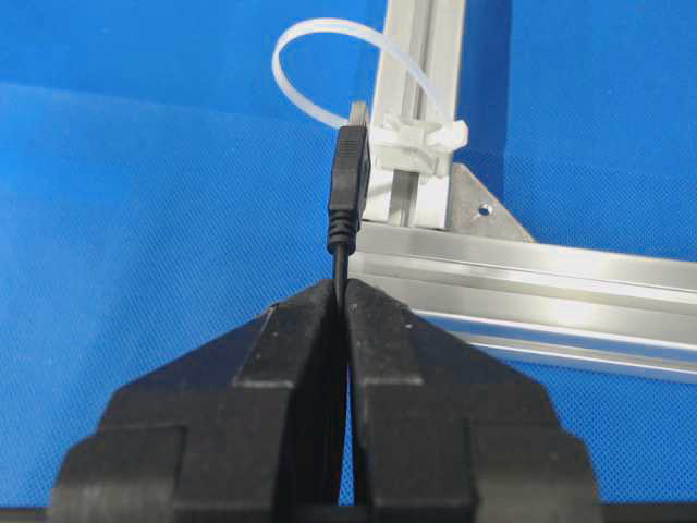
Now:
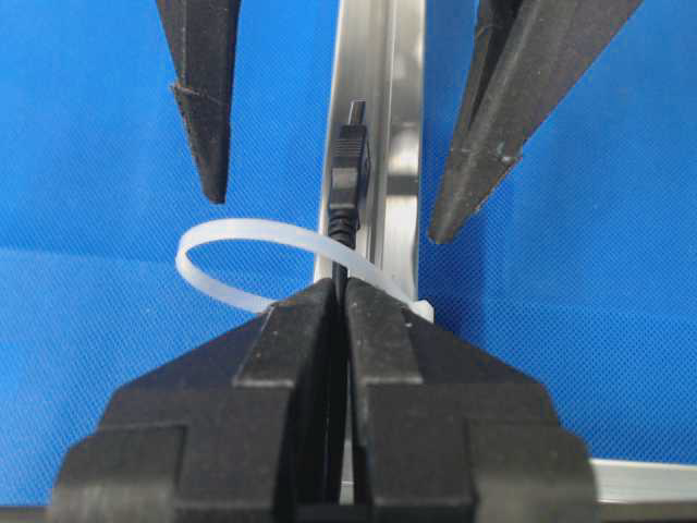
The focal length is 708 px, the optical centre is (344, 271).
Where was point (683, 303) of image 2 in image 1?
[683, 163]
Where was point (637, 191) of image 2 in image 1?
[647, 73]
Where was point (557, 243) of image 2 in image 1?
[572, 112]
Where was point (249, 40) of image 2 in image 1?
out of view
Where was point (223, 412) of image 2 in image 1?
on the gripper
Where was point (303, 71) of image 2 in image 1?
out of view
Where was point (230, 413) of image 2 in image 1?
on the gripper
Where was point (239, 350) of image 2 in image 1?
on the gripper
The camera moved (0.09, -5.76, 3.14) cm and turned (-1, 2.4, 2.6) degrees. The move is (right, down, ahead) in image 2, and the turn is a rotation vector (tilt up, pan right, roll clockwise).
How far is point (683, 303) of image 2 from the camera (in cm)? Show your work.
Match in image 1: (683, 163)
Lens distortion: small
Without the rotation = (683, 163) rotated by (1, -2.4, -2.6) degrees = (643, 138)
Parallax in y = 138 − 303 = -165 px
Pixels from centre = 138 − 271 = -133 px
Depth = (focal length × move down − pixels from centre × move ahead) ÷ parallax = (708 × (-5.76) − (-133) × 3.14) ÷ (-165) = (-4078.08 − (-417.62)) ÷ (-165) = -3660.46 ÷ (-165) = 22.2 cm
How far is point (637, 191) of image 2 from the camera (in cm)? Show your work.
Match in image 1: (647, 73)
Lens distortion: small
Without the rotation = (647, 73) rotated by (1, -2.4, -2.6) degrees = (605, 50)
Parallax in y = 50 − 191 = -141 px
Pixels from centre = 50 − 271 = -221 px
Depth = (focal length × move down − pixels from centre × move ahead) ÷ parallax = (708 × (-5.76) − (-221) × 3.14) ÷ (-141) = (-4078.08 − (-693.94)) ÷ (-141) = -3384.14 ÷ (-141) = 24.0 cm
